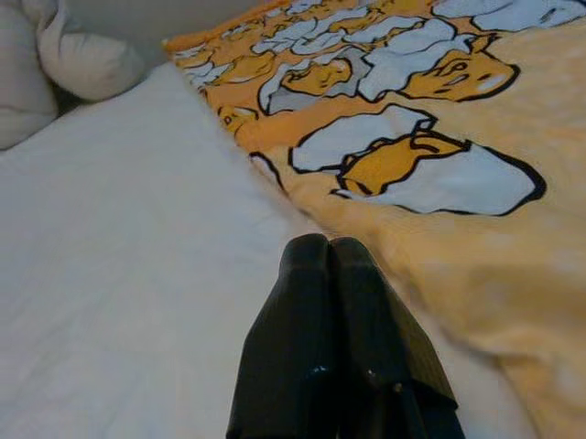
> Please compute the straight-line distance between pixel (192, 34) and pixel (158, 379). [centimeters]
101.5 centimeters
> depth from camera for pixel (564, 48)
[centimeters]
38.3 centimeters
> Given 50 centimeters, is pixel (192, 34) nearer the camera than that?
nope
